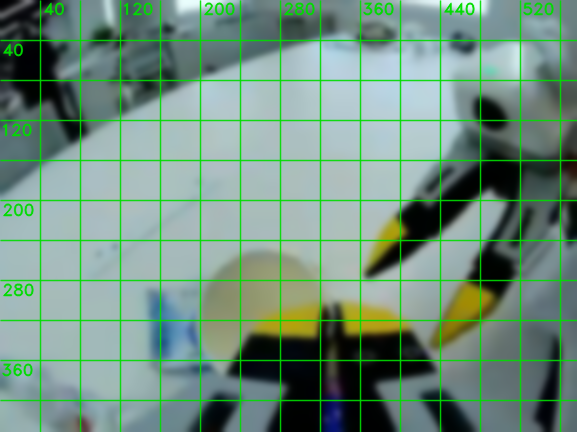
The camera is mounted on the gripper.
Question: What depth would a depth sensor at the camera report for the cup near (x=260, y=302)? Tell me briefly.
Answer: Roughly 0.142 metres from the viewpoint.

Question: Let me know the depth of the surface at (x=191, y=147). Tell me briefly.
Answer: 0.619 metres from the camera.

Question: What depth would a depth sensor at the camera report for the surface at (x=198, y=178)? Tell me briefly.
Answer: 0.533 metres.

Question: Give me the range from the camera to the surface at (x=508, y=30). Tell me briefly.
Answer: Maybe 1.328 metres.

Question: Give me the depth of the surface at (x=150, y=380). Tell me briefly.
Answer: Around 0.273 metres.

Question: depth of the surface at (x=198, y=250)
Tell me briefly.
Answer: 0.408 metres, roughly.

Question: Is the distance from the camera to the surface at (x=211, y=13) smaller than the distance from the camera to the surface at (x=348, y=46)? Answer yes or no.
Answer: No

